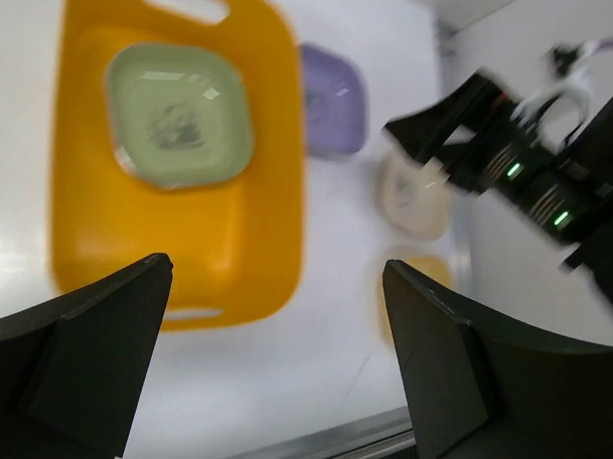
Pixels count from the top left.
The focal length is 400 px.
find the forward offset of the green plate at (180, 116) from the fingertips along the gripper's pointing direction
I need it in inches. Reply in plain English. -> In the pointing direction, the distance still to close between the jaws and the green plate at (180, 116) is 10.8 inches.
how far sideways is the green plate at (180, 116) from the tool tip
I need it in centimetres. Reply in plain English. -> The lateral shift required before the jaws line up with the green plate at (180, 116) is 11.5 centimetres to the left.
